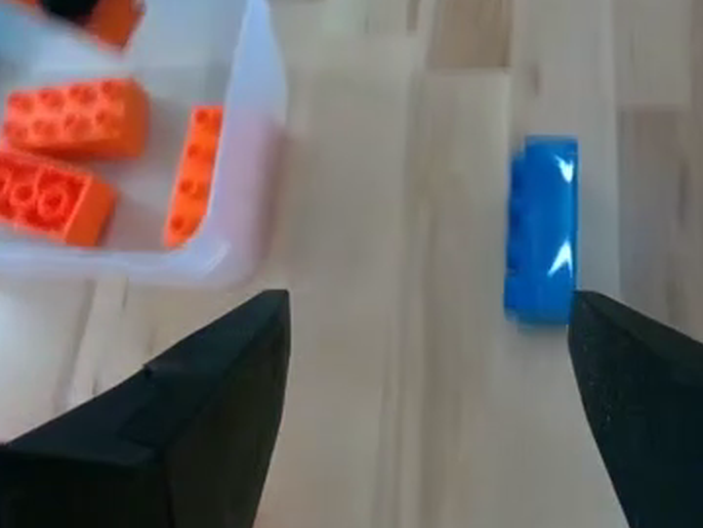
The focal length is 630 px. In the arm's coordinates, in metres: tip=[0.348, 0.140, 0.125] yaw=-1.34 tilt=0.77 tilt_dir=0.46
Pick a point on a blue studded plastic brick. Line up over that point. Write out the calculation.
Blue studded plastic brick: pixel (541, 243)
Spot straight below the gripper: (493, 405)
Error right in the image ≈ 0.022 m
Error up in the image ≈ 0.050 m
Image right, in the arm's axes = (cos(yaw), sin(yaw)) = (cos(-1.34), sin(-1.34)) = (0.229, -0.973)
Image up, in the arm's axes = (-sin(yaw), cos(yaw)) = (0.973, 0.229)
Move = error right × image right + error up × image up = 0.022 × (0.229, -0.973) + 0.050 × (0.973, 0.229) = (0.054, -0.010) m
Target = tip + move = (0.348, 0.140) + (0.054, -0.010) = (0.402, 0.130) m
Length of the move = √(0.054² + (-0.010)²) = 0.055 m
Already lined up (within 0.02 m)? 0.055 ≥ 0.02, so no
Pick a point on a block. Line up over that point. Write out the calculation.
Block: pixel (24, 190)
Spot straight below the gripper: (493, 405)
Error right in the image ≈ -0.201 m
Error up in the image ≈ 0.096 m
Image right, in the arm's axes = (cos(yaw), sin(yaw)) = (cos(-1.34), sin(-1.34)) = (0.229, -0.973)
Image up, in the arm's axes = (-sin(yaw), cos(yaw)) = (0.973, 0.229)
Move = error right × image right + error up × image up = -0.201 × (0.229, -0.973) + 0.096 × (0.973, 0.229) = (0.047, 0.218) m
Target = tip + move = (0.348, 0.140) + (0.047, 0.218) = (0.395, 0.358) m
Length of the move = √(0.047² + 0.218²) = 0.223 m
Already lined up (within 0.02 m)? 0.223 ≥ 0.02, so no
